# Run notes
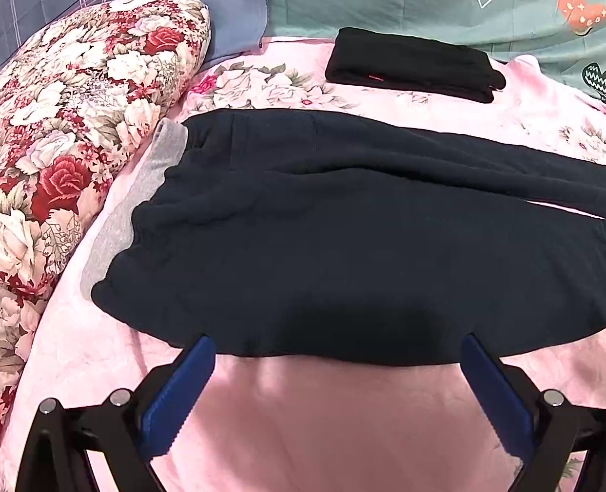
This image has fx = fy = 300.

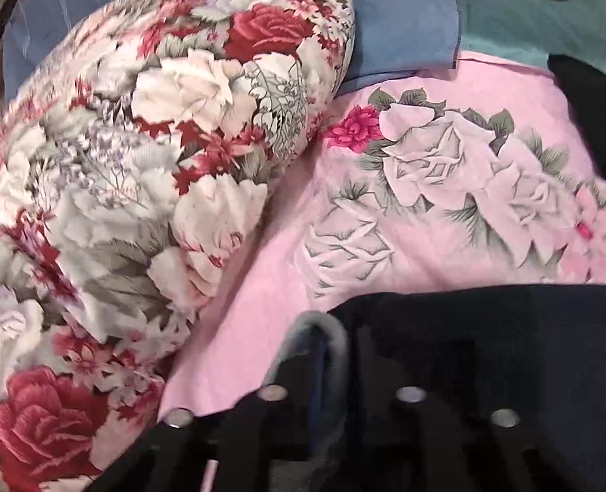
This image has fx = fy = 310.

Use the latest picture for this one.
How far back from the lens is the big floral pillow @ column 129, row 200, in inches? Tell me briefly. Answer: 5.0 inches from the camera.
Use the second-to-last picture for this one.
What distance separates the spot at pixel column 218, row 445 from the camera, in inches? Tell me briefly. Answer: The camera is 5.5 inches from the spot at pixel column 218, row 445.
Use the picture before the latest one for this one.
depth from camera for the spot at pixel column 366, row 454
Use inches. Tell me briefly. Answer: Depth: 5.2 inches.
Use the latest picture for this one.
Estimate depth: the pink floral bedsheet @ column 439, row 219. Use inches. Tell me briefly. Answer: Close to 6.6 inches.
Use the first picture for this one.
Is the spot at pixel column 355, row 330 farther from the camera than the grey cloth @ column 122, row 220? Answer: no
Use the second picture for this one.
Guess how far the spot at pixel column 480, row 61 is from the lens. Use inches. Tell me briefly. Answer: Around 9.9 inches.
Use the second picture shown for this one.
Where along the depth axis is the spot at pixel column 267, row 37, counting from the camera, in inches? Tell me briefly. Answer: Somewhere near 7.0 inches.
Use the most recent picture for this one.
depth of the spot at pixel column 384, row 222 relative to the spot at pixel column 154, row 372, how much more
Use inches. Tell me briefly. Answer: Something like 1.7 inches.
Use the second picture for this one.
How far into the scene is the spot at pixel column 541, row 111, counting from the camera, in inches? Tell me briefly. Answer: About 7.7 inches from the camera.
